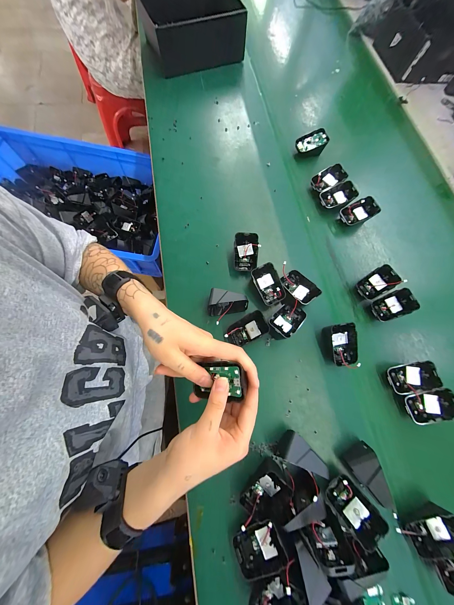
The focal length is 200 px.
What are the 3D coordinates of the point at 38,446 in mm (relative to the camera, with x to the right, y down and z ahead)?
(-158, 121, 171)

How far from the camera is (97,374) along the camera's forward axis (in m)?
0.239

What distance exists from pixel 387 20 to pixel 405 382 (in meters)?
1.061

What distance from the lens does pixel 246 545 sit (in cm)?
27.3

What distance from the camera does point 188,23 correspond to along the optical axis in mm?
480

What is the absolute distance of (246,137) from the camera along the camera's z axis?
499 mm

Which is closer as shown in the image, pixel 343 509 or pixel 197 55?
pixel 343 509

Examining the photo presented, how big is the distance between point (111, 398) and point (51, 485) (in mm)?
85

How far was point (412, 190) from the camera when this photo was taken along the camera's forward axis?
1.747ft

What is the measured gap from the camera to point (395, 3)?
23.73 inches

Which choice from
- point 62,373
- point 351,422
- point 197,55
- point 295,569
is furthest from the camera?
point 197,55

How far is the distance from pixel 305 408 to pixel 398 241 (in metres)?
0.438

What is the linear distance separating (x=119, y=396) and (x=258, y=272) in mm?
277

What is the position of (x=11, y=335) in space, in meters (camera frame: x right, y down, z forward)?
(-0.179, 0.028, 0.169)

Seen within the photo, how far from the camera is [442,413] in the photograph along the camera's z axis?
1.060ft

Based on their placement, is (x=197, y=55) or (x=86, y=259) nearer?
(x=86, y=259)

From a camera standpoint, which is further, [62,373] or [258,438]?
[258,438]

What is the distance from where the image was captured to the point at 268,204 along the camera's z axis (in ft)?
1.451

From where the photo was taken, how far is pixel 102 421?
22.2 centimetres

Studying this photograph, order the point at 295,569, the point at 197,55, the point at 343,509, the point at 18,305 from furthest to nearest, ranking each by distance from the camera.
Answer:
the point at 197,55, the point at 343,509, the point at 295,569, the point at 18,305

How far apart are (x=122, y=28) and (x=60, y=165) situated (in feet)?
1.739

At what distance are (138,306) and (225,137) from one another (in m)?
0.483

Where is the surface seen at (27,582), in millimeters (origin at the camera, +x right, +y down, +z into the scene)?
(-194, 272, 198)
